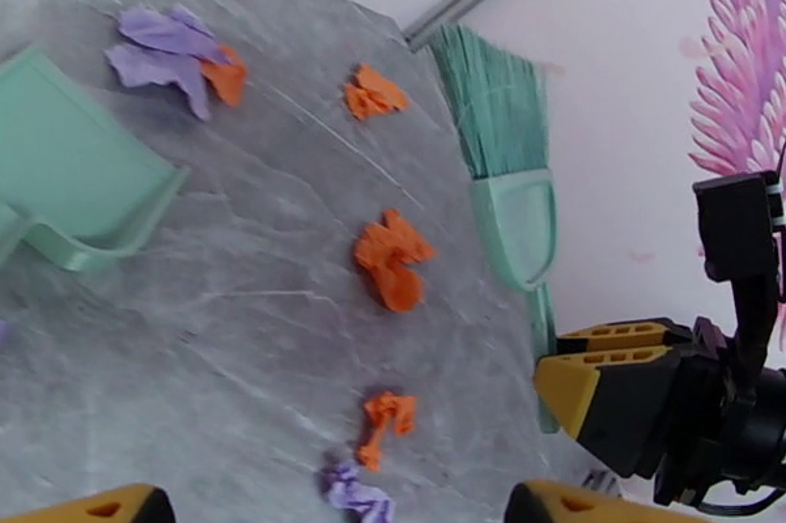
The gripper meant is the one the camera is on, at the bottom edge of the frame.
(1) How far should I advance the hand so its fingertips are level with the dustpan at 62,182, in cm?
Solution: 22.3 cm
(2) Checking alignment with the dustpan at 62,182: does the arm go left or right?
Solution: left
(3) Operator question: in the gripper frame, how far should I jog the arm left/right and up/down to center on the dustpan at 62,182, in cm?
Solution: left by 17.1 cm, then down by 2.3 cm
